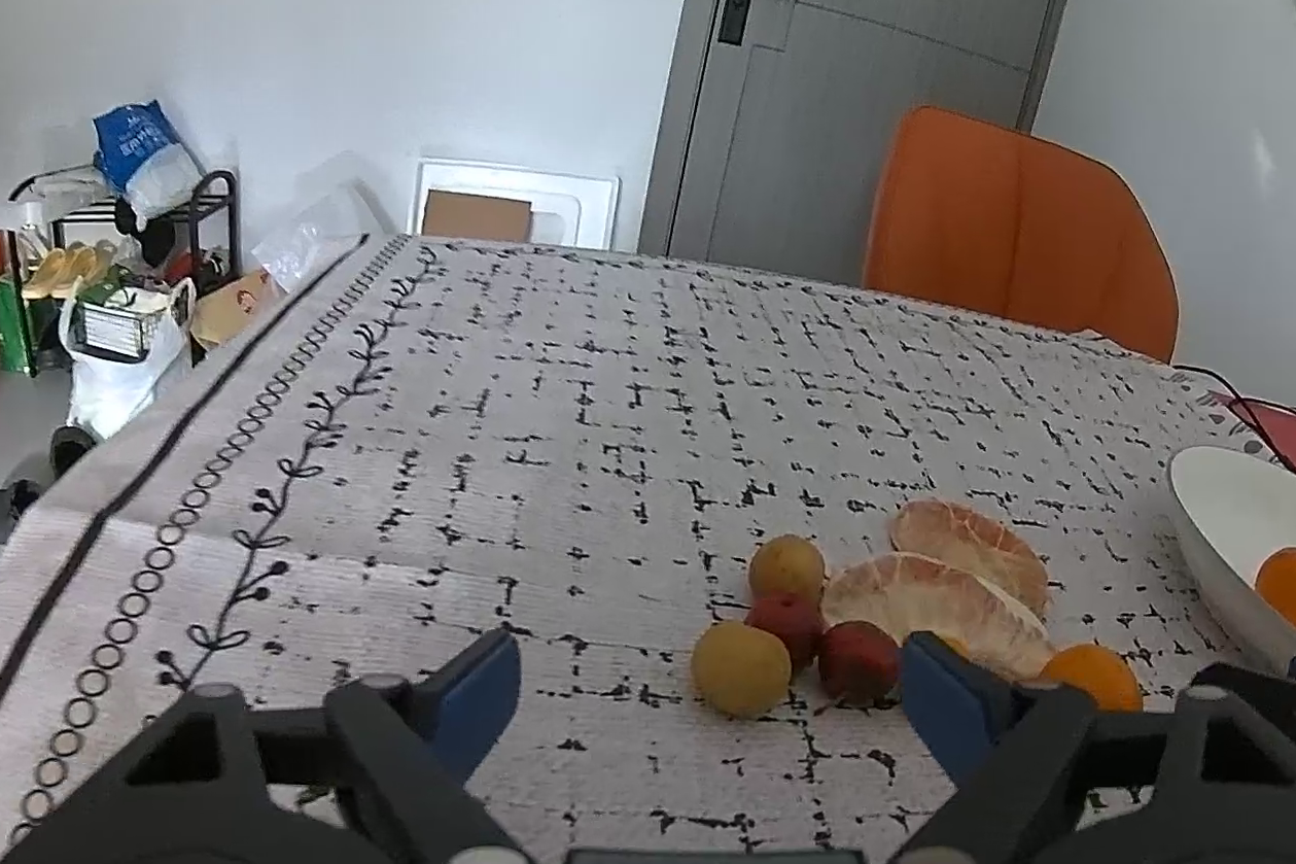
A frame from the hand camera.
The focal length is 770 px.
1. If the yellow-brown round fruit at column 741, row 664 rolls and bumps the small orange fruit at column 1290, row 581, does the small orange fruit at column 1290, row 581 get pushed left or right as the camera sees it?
Right.
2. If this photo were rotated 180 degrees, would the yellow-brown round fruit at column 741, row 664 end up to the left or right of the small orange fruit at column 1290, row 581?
Right.
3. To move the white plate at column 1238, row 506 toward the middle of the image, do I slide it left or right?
Left.
